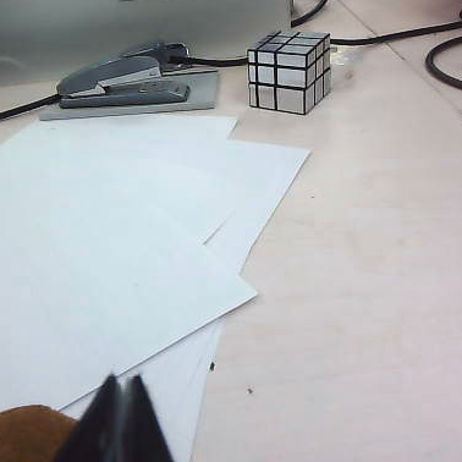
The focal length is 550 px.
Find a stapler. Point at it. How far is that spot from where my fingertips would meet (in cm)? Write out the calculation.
Where the fingertips would meet: at (122, 383), depth ≈ 9.6 cm
Stapler: at (127, 80), depth ≈ 55.7 cm
Ahead = object depth - fingertip depth = 55.7 - 9.6 = 46.1 cm
Right of the fingertips ≈ -3.8 cm
Down from the fingertips ≈ -12.4 cm
Total distance = sqrt(ahead^2 + right^2 + down^2) = sqrt(46.1^2 + (-3.8)^2 + (-12.4)^2) = 47.9 cm
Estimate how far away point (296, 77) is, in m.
0.49
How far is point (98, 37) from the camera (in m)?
0.64
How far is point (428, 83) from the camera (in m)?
0.52
